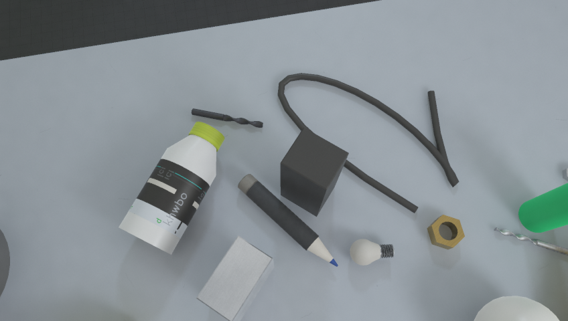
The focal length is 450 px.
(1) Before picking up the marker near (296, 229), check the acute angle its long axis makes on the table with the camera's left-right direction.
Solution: 43°
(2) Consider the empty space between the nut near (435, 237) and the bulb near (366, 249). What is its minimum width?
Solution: 3.8 cm
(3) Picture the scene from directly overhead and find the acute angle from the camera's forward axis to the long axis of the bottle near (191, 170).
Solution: 25°
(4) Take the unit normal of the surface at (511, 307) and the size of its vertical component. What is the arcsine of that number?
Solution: 37°
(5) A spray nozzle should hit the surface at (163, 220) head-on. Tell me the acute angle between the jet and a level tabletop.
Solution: 61°
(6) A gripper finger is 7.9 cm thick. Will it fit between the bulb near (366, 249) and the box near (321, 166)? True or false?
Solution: false
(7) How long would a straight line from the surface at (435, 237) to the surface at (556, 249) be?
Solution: 11.0 cm
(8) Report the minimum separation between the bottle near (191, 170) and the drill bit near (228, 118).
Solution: 2.1 cm
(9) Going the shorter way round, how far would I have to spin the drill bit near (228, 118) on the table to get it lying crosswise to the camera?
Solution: 12°
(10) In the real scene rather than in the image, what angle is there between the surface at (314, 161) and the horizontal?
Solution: 0°
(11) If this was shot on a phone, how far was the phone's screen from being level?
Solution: 19°
